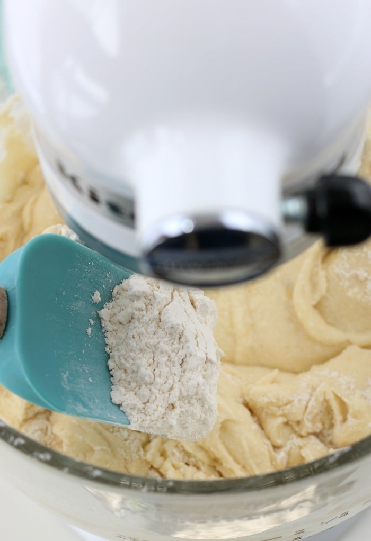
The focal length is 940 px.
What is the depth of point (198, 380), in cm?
35.4
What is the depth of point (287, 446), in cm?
41.5
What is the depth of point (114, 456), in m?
0.392
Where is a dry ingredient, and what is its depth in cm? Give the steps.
Position in the image: (164, 357)
Opposite edges: (142, 276), (183, 438)
Span in the image = √((183 - 142)² + (438 - 276)²) = 167 px
Physical span ≈ 6.3 cm
Distance from the camera = focal length × physical span / span in the image = 940 × 6.3 / 167 = 35.5 cm
